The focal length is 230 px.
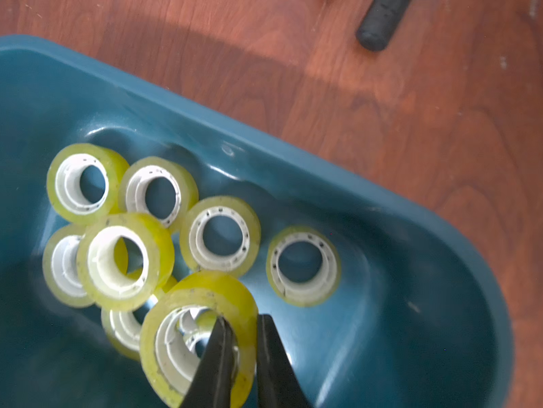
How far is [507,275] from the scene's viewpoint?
0.147m

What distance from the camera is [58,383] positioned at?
0.385ft

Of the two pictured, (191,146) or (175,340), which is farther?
(191,146)

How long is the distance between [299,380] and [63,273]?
0.164 meters

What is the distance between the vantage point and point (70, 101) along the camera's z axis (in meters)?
0.121

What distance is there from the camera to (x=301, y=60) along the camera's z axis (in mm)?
142

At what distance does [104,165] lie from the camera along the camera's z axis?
0.417 ft

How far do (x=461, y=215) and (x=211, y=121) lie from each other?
151mm

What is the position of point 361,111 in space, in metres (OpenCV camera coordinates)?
(0.053, -0.052, 0.144)

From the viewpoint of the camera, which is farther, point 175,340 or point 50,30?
point 50,30

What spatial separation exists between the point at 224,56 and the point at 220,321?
0.464ft

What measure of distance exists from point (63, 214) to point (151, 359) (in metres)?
0.108

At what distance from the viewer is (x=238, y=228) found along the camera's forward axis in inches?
5.68

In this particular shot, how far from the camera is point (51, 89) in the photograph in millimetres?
108

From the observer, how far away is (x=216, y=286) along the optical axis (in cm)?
8.6

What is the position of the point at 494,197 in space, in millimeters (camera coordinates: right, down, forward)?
(127, -4, 145)

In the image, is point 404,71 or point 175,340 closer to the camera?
point 175,340
